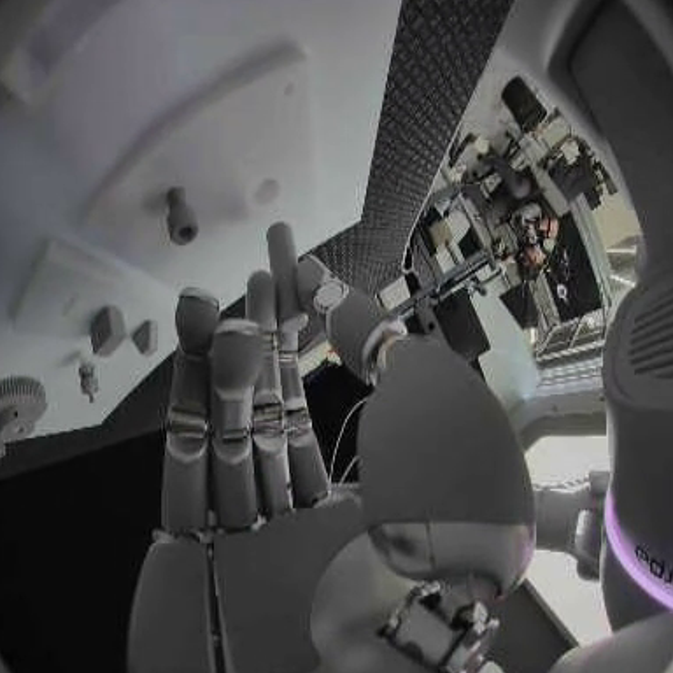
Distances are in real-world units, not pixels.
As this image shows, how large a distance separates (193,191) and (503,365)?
387.0 cm

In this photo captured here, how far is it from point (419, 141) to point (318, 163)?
0.100m

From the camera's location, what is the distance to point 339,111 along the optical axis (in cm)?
10.9

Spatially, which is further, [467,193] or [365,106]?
[467,193]

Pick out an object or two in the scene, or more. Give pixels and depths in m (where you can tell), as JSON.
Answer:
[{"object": "board", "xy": [130, 106]}, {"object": "upright peg", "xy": [181, 214], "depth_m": 0.083}, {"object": "gear", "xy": [11, 407]}]

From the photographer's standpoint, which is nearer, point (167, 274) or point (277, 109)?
point (277, 109)

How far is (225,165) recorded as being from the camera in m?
0.094

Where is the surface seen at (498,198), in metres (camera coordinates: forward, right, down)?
(1.813, 1.536, -1.091)

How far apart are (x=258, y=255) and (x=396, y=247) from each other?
0.891ft

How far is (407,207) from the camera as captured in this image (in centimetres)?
27.6

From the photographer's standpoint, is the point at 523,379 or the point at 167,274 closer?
the point at 167,274

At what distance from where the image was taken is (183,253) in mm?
123

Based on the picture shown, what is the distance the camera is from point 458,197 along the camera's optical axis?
1.080 metres

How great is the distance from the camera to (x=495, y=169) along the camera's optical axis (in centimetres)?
171.1

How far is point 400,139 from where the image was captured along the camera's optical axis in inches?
6.23

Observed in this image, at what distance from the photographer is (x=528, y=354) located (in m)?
2.850

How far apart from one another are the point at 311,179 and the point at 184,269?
96 mm

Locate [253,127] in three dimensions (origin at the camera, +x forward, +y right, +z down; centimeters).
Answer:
(8.7, -3.7, -7.6)
